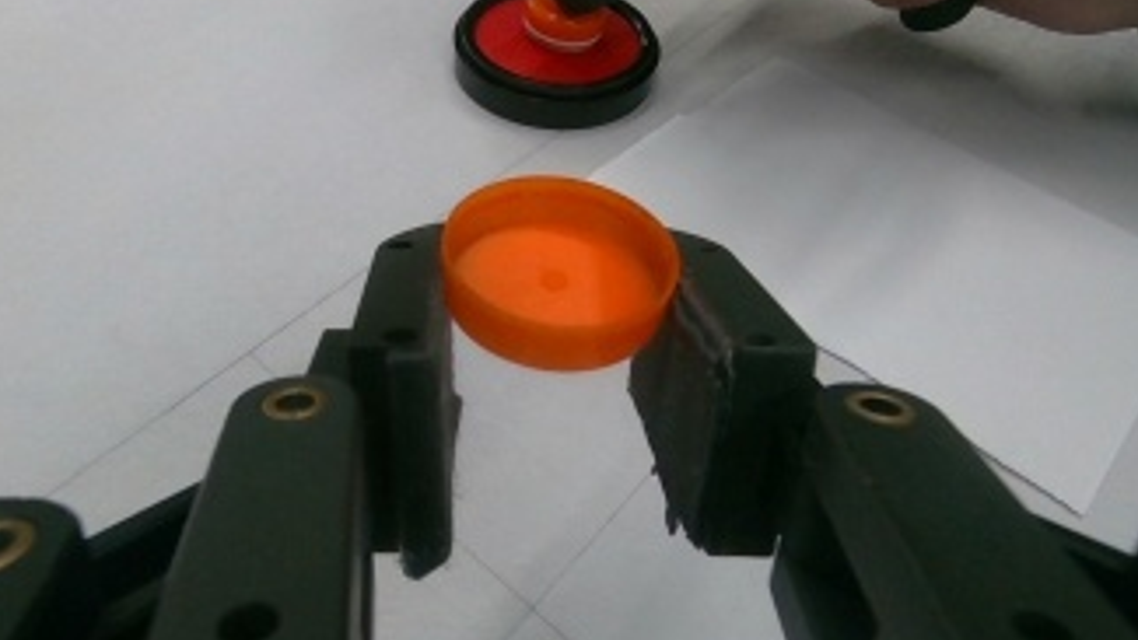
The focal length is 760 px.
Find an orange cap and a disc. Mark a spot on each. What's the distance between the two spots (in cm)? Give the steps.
Orange cap: pixel (558, 253), depth ≈ 11.2 cm
Disc: pixel (537, 85), depth ≈ 23.7 cm
Gap across the image ≈ 7.1 cm
Depth gap = 23.7 − 11.2 = 12.5 cm
Total distance = √(gap across the image² + depth gap²) = √(7.1² + 12.5²) = 14.4 cm
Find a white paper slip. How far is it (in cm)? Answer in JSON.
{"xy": [975, 288], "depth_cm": 21.3}
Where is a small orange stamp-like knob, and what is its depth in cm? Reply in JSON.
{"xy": [569, 33], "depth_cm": 24.2}
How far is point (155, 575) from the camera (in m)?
0.074
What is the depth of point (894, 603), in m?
0.061
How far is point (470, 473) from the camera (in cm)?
17.1
